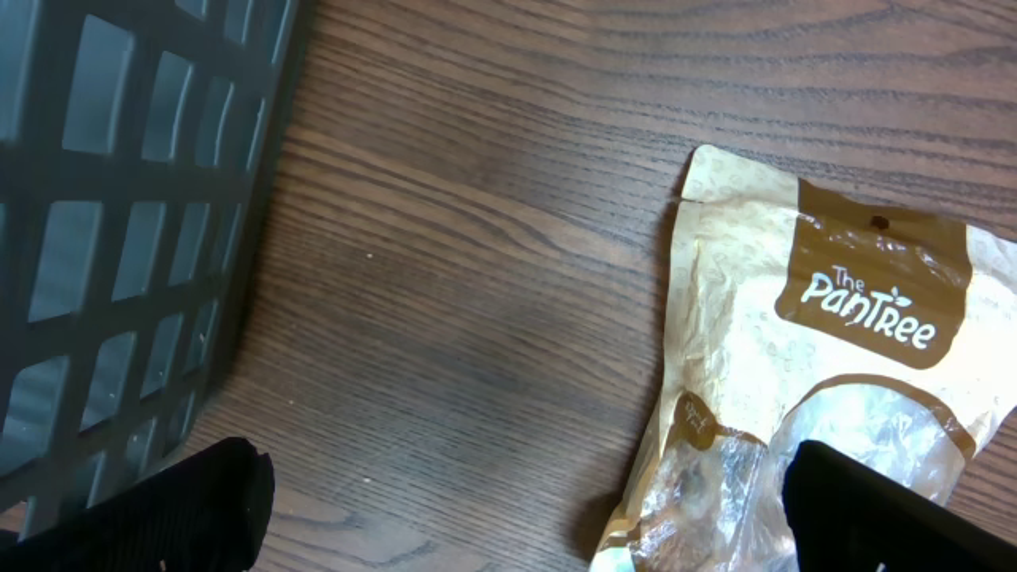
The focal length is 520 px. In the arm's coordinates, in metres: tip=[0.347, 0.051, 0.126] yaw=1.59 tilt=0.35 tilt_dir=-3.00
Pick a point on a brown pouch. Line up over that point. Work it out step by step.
Brown pouch: at (827, 364)
Going straight down, the gripper lands at: (520, 332)
Error right in the image: about 0.121 m
Error up in the image: about -0.005 m
Image right, in the arm's axes = (cos(yaw), sin(yaw)) = (cos(1.59), sin(1.59)) = (-0.019, 1.000)
Image up, in the arm's axes = (-sin(yaw), cos(yaw)) = (-1.000, -0.019)
Move = error right * image right + error up * image up = 0.121 * (-0.019, 1.000) + (-0.005) * (-1.000, -0.019) = (0.003, 0.121) m
Goal = tip + move = (0.347, 0.051) + (0.003, 0.121) = (0.350, 0.172) m
Length of the move = sqrt(0.003^2 + 0.121^2) = 0.121 m
Lined up before the move (within 0.02 m)? 0.121 >= 0.02, so no
